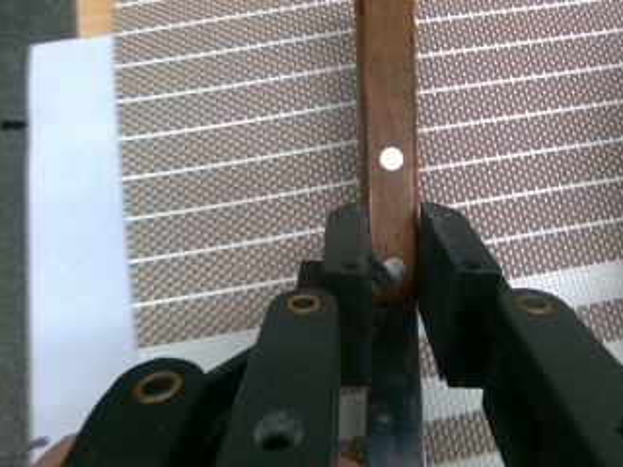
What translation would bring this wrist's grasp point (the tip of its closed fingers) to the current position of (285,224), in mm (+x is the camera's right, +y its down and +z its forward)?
(-27, -5, 17)

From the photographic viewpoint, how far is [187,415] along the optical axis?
54 millimetres

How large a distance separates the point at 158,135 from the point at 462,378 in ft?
0.36

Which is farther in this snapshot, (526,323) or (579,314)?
(579,314)

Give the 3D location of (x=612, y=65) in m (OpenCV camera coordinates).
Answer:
(0.099, -0.056, 0.130)

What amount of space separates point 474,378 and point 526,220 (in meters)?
0.06

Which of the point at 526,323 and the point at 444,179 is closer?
the point at 526,323

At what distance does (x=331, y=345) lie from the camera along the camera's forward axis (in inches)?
2.39

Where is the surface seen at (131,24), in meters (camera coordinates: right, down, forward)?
(-0.059, -0.069, 0.144)

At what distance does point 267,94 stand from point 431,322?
0.293 ft

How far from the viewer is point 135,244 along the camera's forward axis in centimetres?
12.9

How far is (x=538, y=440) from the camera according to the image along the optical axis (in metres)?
0.06

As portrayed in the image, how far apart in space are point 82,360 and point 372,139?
10.1 cm

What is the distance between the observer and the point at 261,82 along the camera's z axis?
0.448 ft

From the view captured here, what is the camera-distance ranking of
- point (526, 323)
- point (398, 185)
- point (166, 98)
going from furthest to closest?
point (166, 98) > point (398, 185) > point (526, 323)

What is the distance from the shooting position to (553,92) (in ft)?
0.43

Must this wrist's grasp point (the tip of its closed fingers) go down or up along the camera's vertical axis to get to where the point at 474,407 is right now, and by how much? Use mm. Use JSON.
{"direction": "down", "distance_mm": 46}

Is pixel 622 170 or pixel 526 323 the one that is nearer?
pixel 526 323

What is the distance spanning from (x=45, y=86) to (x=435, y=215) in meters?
0.13

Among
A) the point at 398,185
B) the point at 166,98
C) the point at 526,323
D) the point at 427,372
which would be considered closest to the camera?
the point at 526,323

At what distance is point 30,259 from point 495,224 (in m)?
0.14

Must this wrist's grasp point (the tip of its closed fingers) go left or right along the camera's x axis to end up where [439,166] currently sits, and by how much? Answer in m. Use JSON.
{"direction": "right", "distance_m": 0.020}

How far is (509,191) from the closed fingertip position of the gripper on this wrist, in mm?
46

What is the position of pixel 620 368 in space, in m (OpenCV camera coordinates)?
(0.042, 0.019, 0.054)

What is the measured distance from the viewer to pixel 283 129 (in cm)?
13.3

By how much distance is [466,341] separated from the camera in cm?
7.5

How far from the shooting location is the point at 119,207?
13.2 cm
